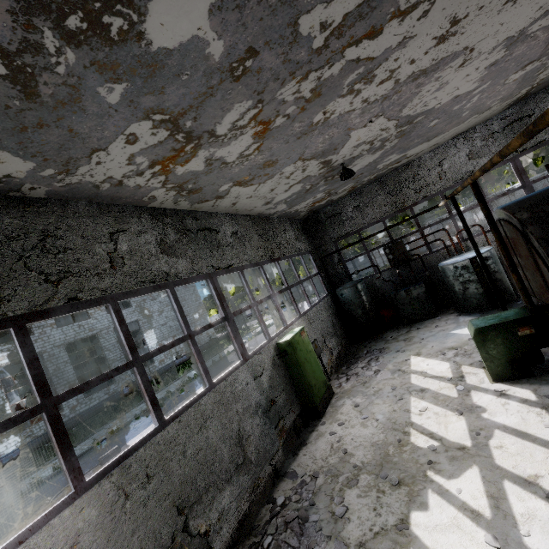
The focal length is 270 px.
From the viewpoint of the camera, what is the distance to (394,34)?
4.21 meters

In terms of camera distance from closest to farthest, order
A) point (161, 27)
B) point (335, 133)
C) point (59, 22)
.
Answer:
point (59, 22) < point (161, 27) < point (335, 133)

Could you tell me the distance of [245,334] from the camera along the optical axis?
34438 mm

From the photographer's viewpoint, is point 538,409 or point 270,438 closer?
point 538,409

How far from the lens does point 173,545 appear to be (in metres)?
4.13

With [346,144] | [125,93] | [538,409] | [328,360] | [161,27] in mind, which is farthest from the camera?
[328,360]

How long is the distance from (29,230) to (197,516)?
531cm

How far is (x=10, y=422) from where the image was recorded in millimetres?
3264

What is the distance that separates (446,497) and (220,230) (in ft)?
24.9

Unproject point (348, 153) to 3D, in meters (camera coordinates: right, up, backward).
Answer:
(2.24, 3.66, -8.28)

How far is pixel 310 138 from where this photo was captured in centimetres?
636

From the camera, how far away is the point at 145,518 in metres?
3.97

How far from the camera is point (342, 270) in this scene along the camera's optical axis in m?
14.7

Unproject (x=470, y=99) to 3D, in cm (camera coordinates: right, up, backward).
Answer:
(588, 524, -823)

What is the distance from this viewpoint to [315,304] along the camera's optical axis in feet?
40.1

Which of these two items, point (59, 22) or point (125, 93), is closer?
point (59, 22)

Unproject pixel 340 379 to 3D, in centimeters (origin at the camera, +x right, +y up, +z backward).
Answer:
(244, -386, -1007)

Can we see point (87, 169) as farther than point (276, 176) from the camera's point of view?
No

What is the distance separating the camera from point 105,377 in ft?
14.0

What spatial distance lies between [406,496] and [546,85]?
14.2 m

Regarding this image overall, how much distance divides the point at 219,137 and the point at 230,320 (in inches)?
169

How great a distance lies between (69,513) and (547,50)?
13476 mm

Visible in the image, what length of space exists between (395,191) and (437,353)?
7.72 metres
